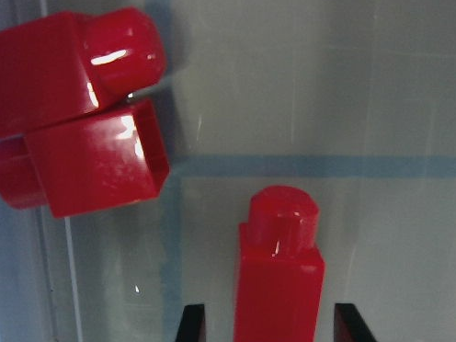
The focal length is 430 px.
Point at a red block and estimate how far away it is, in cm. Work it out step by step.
Location: (278, 270)
Endpoints: (239, 264), (324, 269)
Apparent size = sqrt((324 - 239)^2 + (269 - 264)^2) = 85 px
True size: about 3.0 cm
Distance = focal length * true size / apparent size = 430 * 3.0 / 85 = 15.2 cm
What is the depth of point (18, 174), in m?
0.137
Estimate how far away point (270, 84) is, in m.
0.165
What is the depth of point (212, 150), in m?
0.172
